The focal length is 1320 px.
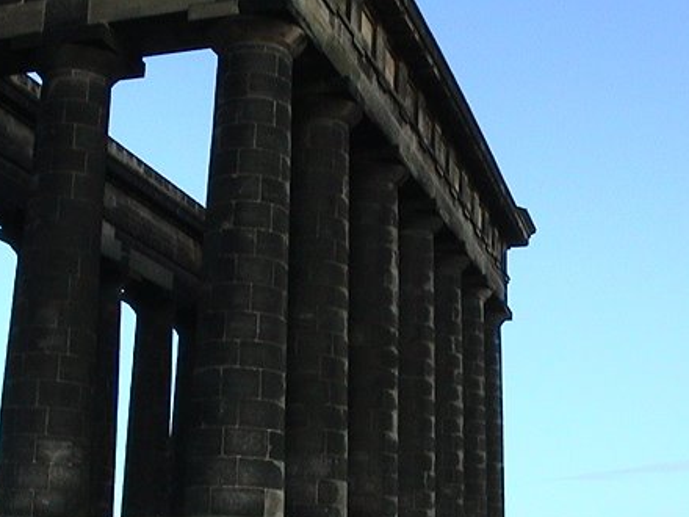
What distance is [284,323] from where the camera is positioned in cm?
2964

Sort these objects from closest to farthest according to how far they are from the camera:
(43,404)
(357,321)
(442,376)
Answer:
1. (43,404)
2. (357,321)
3. (442,376)

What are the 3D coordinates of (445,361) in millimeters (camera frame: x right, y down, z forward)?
(3680, 3738, 48069)

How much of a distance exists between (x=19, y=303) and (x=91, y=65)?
611 centimetres

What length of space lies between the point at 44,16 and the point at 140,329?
2242 cm

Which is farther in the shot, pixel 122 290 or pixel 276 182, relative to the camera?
pixel 122 290

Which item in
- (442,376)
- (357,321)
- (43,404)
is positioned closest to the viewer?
(43,404)

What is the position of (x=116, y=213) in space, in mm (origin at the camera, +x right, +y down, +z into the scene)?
(-8497, -1664, 49113)

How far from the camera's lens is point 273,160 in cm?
3007

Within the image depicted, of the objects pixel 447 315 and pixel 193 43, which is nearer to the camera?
pixel 193 43

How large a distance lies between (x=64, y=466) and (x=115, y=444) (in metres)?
19.4

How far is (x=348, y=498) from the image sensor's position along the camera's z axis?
3637 cm

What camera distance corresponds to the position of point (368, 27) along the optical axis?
1519 inches

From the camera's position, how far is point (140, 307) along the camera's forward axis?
53.1 m

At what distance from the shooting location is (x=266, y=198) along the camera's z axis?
29750mm

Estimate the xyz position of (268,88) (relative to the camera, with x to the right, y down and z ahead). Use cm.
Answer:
(-176, -394, 3062)

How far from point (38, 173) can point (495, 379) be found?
102 ft

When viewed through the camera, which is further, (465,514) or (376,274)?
(465,514)

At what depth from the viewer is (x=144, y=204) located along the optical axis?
5150 centimetres

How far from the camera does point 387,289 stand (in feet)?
128

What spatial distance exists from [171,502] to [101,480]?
4.89 meters

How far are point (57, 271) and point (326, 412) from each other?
7.61m

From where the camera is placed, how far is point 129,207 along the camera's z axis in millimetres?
50339
